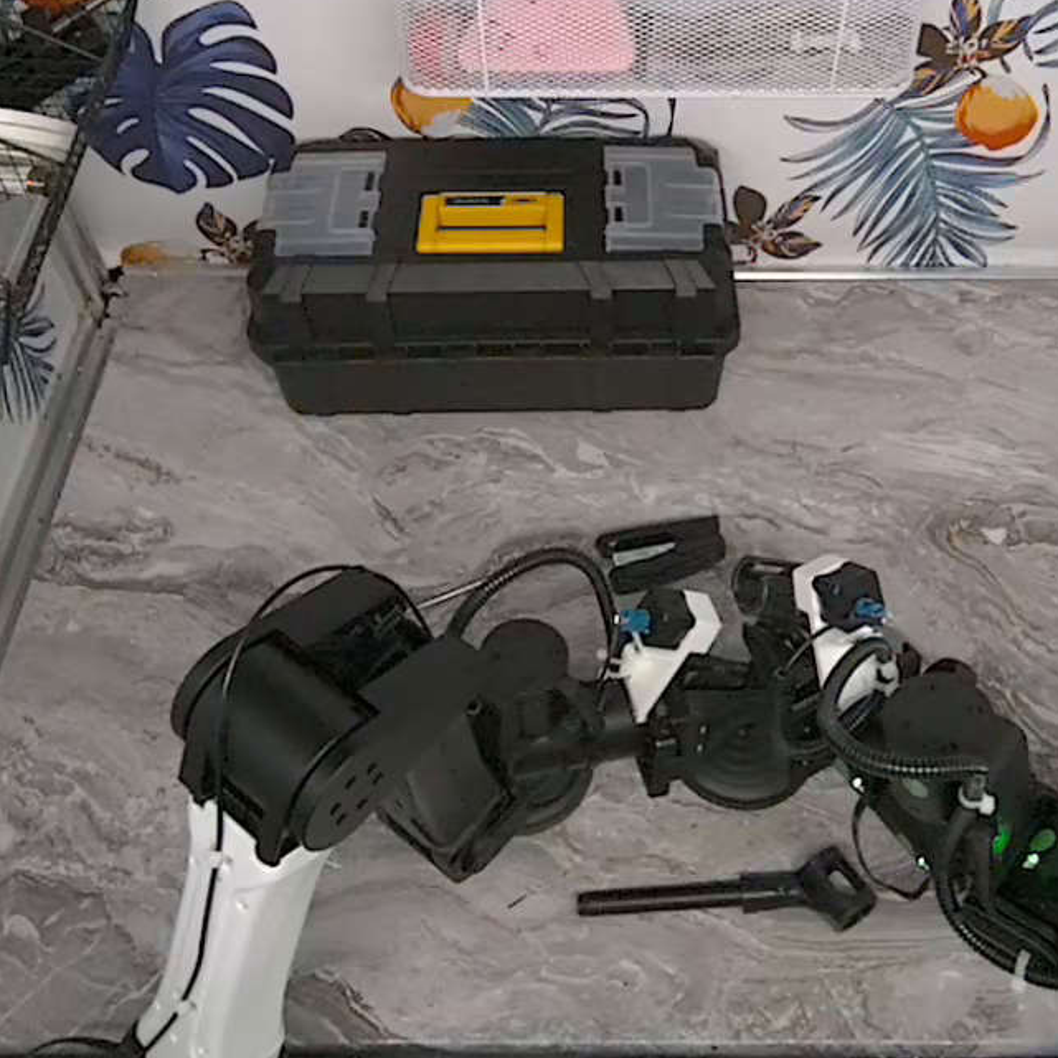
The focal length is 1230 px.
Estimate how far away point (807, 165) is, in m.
1.169
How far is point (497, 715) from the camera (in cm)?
74.6
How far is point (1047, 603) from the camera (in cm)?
100.6
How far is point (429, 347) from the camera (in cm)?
103.0
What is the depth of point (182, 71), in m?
1.081
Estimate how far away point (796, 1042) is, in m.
0.804
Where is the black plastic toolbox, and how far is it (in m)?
(398, 274), 0.995 m
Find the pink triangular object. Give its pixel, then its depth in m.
(558, 4), 0.938 m
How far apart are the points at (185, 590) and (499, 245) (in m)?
0.385
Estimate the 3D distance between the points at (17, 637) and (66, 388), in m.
0.305
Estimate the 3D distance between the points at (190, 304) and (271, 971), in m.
0.756
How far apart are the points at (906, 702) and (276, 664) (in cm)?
32.4
